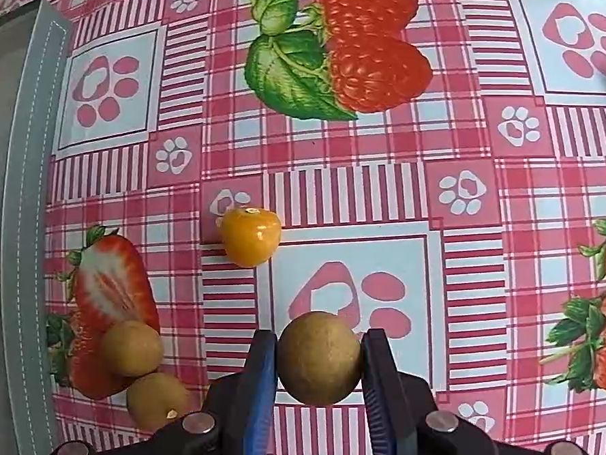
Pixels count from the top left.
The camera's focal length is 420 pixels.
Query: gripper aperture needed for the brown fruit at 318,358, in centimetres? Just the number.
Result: 2.2
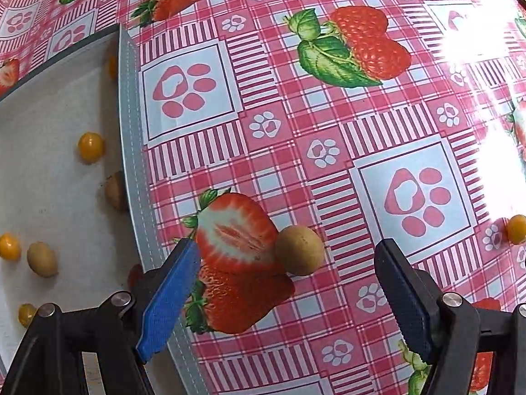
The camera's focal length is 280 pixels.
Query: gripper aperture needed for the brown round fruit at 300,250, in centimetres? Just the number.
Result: 2.5
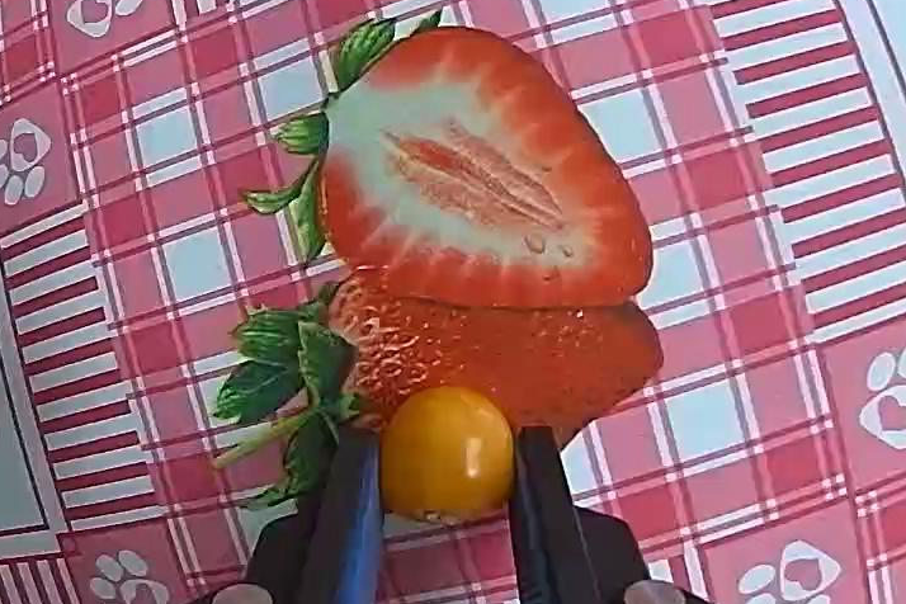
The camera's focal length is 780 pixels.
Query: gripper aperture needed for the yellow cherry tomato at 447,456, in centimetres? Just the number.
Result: 1.9
